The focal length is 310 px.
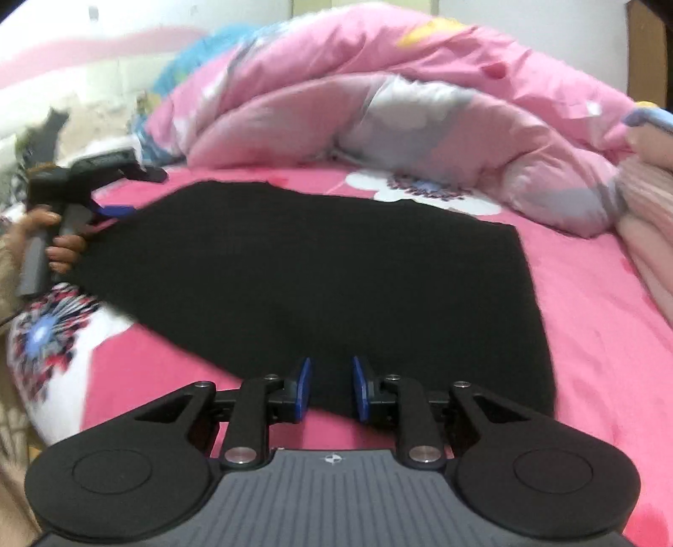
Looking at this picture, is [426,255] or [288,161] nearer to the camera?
[426,255]

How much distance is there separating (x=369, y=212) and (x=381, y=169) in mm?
225

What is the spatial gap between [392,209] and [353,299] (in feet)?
0.51

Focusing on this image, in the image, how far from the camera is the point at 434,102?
38.7cm

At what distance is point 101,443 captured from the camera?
0.05m

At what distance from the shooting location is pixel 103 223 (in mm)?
323

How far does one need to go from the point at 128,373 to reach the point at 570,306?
1.041 feet

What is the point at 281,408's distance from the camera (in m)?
0.09

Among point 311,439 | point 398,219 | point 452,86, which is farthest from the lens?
point 452,86

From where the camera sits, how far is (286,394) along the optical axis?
93 mm

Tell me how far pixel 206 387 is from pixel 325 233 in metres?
0.21

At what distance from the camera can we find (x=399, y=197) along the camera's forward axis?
408mm

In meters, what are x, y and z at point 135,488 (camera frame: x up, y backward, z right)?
(-0.038, -0.038, -0.036)

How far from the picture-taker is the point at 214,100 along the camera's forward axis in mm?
487

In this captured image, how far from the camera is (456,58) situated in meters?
0.40

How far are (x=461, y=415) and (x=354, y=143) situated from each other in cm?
49.7

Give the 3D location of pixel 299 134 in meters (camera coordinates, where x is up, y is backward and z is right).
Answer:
(0.240, -0.505, -0.062)

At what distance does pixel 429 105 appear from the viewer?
1.283ft

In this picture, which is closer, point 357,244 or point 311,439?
point 311,439

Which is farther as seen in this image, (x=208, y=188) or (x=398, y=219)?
(x=208, y=188)

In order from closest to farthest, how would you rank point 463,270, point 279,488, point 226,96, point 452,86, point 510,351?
point 279,488 → point 510,351 → point 463,270 → point 452,86 → point 226,96

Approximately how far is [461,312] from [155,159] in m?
0.69

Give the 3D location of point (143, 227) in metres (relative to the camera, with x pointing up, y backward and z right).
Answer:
(0.054, -0.303, -0.215)
